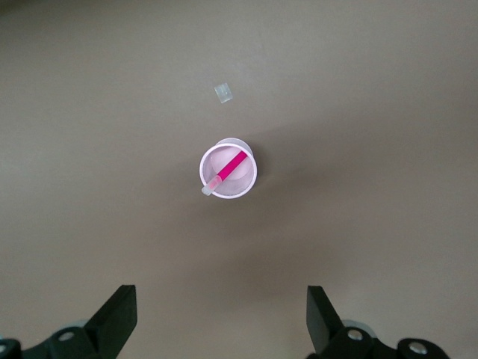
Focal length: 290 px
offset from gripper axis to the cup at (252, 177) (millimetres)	27 right, 44 up
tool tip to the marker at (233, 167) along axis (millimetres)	329
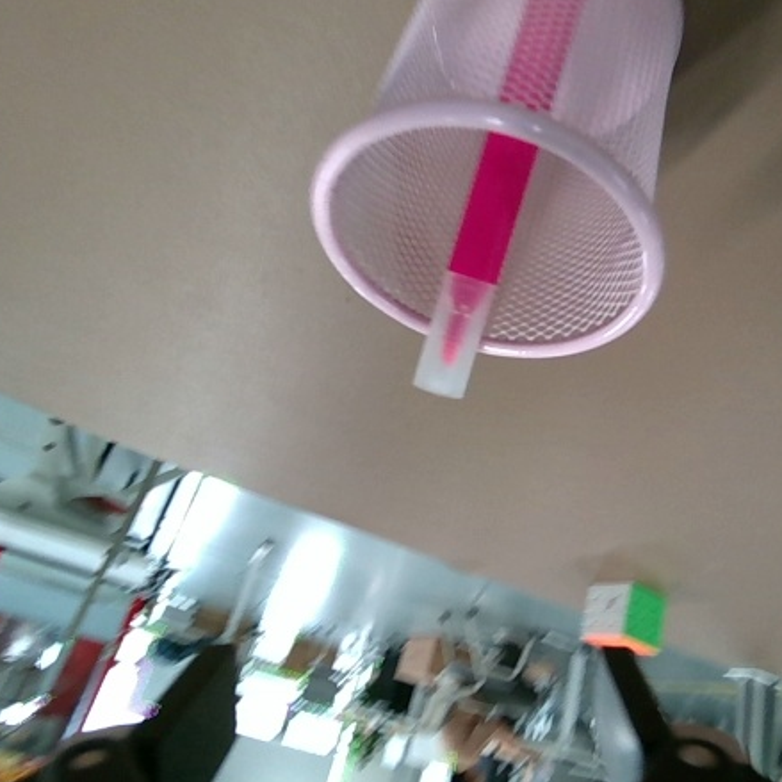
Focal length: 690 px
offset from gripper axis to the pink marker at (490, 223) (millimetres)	18 right, 109 up
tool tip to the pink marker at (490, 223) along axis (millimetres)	32
